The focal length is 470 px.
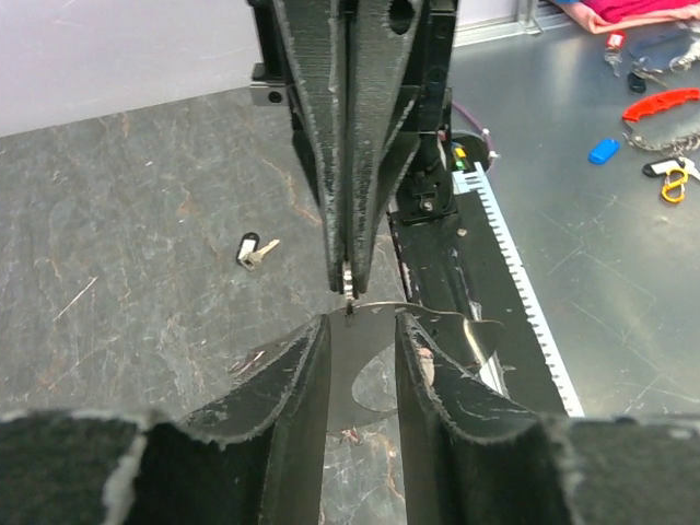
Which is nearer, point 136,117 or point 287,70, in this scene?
point 287,70

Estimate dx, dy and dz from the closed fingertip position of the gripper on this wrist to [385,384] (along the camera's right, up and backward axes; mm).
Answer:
(31, -100, -310)

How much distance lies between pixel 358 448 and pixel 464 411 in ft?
1.248

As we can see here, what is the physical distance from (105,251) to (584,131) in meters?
0.646

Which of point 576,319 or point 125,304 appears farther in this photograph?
point 125,304

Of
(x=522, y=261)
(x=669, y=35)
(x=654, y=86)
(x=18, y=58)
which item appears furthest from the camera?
(x=18, y=58)

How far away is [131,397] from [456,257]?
0.375m

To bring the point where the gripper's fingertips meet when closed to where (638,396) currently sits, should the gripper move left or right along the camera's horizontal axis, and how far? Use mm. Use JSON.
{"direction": "right", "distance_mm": 255}

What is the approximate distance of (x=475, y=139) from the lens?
0.637 metres

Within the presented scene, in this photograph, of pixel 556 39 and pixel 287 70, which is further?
pixel 556 39

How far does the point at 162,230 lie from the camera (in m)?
0.626

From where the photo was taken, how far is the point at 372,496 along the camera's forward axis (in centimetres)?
40.3

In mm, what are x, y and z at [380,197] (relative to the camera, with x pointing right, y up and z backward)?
(11, 23, -165)

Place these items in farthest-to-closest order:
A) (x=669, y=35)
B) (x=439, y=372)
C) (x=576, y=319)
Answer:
(x=669, y=35), (x=576, y=319), (x=439, y=372)

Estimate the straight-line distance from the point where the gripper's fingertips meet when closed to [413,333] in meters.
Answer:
0.027

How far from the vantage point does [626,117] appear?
23.95 inches

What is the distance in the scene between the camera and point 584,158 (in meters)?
0.586

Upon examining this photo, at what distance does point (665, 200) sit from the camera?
1.736ft

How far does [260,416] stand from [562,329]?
1.467ft

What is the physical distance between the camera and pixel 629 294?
46.9 cm

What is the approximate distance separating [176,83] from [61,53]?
6.73 inches

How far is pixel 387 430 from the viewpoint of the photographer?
43.3cm

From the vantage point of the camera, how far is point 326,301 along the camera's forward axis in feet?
1.720

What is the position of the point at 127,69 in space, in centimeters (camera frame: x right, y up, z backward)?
(-36.6, 31.8, -78.9)

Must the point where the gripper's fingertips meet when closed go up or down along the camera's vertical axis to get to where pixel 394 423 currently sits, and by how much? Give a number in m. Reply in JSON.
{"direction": "down", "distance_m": 0.130}

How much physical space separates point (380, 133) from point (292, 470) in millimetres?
97

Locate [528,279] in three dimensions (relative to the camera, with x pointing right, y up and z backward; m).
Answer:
(0.192, -0.018, -0.499)
